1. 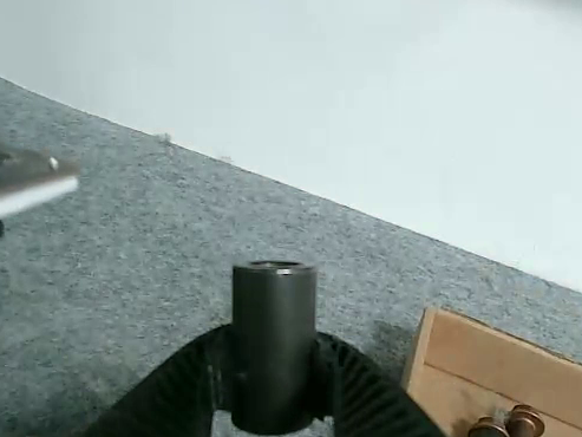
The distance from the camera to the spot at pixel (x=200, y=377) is 105mm.
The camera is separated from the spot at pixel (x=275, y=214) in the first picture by 431mm.
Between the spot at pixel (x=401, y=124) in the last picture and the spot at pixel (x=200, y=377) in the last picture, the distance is 360mm.
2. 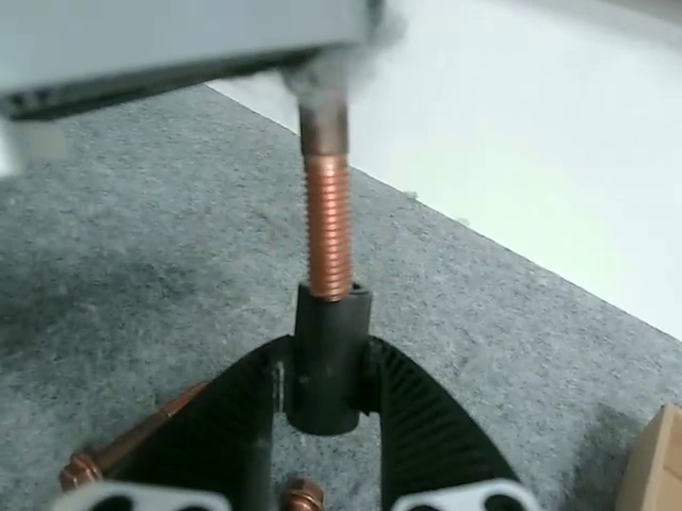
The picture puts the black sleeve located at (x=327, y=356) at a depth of 122mm.
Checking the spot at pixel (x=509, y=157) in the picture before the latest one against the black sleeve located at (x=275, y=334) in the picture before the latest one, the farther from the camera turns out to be the spot at pixel (x=509, y=157) in the picture before the latest one.
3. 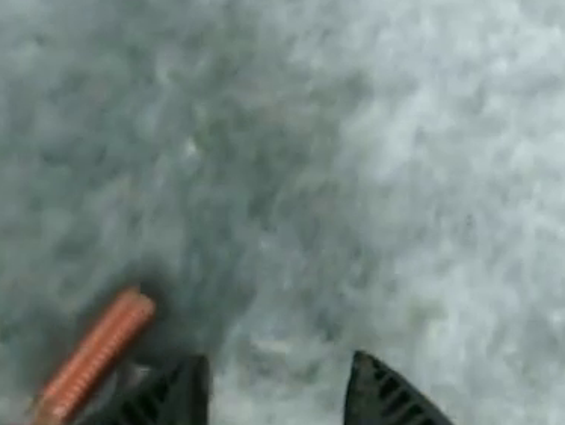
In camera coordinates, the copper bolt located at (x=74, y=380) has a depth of 131mm.
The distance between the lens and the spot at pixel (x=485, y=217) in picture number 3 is 143mm.
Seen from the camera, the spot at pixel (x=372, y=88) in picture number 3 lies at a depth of 145mm.
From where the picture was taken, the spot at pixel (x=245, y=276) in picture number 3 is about 139mm away.
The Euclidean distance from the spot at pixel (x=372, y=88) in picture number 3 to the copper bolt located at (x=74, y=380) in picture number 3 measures 85mm.
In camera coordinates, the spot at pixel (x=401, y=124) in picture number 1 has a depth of 431mm.
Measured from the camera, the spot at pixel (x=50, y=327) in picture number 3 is 136mm away.
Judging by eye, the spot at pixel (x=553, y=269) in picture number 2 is 453mm from the camera.
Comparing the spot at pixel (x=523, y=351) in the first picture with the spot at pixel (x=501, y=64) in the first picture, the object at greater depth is the spot at pixel (x=501, y=64) in the first picture.
